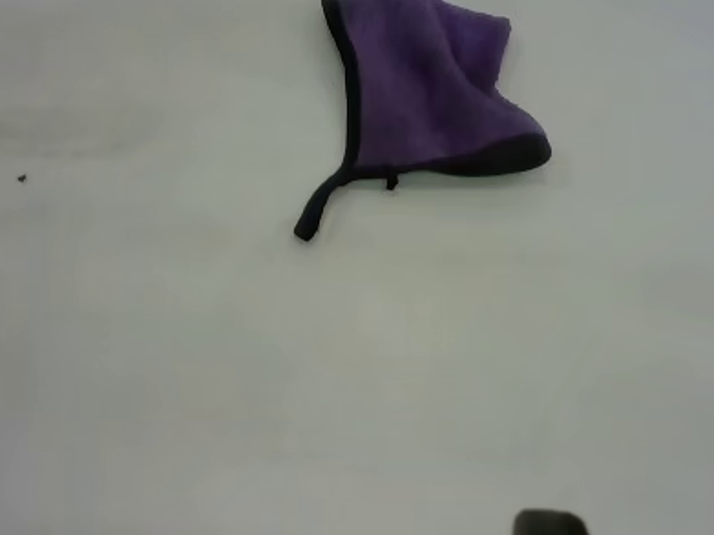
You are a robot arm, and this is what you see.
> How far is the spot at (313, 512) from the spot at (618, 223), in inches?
8.4 inches
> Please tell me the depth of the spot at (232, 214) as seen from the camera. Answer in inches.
22.0 inches
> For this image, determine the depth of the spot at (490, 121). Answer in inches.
22.0 inches
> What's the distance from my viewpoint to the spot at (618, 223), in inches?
22.1 inches
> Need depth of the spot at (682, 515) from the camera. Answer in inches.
19.0 inches
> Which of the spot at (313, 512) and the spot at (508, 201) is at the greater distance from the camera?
the spot at (508, 201)
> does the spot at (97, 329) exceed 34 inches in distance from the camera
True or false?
false
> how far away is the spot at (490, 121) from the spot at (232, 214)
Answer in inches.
5.4 inches
